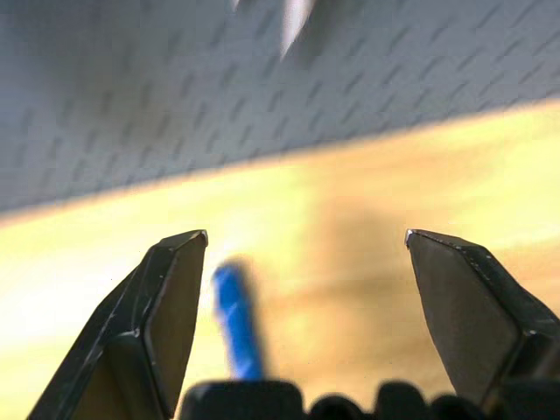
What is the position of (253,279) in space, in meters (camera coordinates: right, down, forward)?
(-0.017, 0.042, 0.218)

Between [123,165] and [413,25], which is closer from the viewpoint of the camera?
[413,25]

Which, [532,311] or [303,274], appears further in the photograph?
[303,274]

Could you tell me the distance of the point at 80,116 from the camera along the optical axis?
0.210m

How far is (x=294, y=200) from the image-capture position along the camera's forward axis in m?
0.240

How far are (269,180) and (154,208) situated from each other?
0.289 ft

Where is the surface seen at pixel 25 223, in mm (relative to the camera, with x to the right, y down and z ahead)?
(-203, 9, 272)

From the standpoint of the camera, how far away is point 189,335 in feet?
0.274

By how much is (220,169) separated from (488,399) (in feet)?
0.742

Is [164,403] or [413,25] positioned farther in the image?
[413,25]

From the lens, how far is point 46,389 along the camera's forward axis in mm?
54

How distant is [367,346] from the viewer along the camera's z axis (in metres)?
0.189

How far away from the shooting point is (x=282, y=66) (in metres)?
0.194

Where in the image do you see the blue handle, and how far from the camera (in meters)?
(237,319), 0.200 meters

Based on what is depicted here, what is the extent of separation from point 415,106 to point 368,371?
172mm

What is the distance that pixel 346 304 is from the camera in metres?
0.203

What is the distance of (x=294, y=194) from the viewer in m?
0.243

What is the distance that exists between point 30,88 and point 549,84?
326mm
